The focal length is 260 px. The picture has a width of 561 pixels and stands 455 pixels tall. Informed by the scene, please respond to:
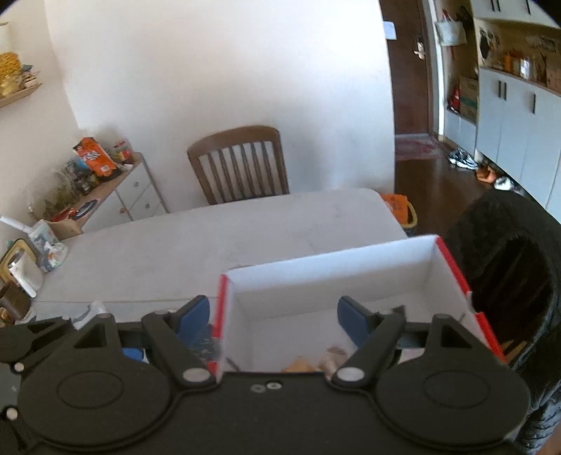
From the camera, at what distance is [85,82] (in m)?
0.922

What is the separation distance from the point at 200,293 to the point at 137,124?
1125mm

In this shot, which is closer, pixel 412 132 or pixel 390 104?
pixel 390 104

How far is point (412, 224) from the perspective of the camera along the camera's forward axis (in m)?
1.144

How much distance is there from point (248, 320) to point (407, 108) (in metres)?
3.027

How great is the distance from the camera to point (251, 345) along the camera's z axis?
1.150 feet

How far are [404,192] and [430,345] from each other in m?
2.073

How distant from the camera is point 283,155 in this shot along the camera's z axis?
124.8cm

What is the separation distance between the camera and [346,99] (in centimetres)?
104.4

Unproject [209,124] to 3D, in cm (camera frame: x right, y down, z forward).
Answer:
(-31.8, -55.6, 114.9)

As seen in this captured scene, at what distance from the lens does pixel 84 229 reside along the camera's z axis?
808mm

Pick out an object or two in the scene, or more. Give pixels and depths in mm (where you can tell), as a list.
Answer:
- box (333, 273): 325 mm
- black jacket (508, 265)
- wooden chair (242, 164): 1264 mm

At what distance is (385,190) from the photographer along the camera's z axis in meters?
1.352

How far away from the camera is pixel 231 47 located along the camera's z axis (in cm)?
90.0

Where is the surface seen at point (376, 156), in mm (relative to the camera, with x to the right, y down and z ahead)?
(515, -425, 1224)

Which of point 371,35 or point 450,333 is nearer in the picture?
point 450,333

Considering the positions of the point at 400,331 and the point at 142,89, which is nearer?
the point at 400,331

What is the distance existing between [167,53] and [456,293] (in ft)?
4.367
